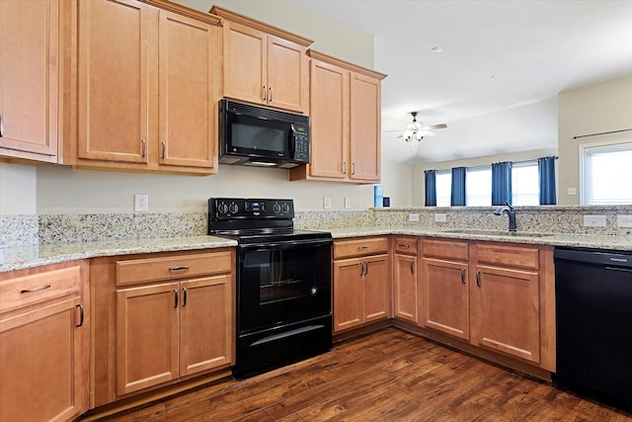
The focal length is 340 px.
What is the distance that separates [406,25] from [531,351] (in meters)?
3.06

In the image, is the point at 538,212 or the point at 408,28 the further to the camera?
the point at 408,28

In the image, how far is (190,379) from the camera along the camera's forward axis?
82.6 inches

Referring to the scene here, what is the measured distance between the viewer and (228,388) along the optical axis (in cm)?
212

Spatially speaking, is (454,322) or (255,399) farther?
(454,322)

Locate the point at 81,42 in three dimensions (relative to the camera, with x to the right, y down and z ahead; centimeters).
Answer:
(-136, -97, 197)

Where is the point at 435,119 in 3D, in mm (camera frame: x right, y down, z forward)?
(2657, -2034, 7523)

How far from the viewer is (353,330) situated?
293 cm

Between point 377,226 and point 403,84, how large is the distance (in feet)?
8.96

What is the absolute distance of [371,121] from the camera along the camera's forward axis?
11.1 ft

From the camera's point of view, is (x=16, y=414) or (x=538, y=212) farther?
(x=538, y=212)

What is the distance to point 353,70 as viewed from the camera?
3236 mm

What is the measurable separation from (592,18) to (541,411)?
143 inches

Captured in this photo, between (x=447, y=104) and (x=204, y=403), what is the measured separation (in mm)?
6229

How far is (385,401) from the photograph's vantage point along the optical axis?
198cm

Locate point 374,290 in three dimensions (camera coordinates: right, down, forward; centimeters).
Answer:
(52, 70, 300)

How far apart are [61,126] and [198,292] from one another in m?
1.22

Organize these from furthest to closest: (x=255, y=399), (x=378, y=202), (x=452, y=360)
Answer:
1. (x=378, y=202)
2. (x=452, y=360)
3. (x=255, y=399)

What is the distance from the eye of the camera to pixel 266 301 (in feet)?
7.63

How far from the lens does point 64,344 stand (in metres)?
1.64

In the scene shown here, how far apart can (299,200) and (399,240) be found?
99 cm

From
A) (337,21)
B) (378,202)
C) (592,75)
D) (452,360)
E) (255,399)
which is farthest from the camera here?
(378,202)

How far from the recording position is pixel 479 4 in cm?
307
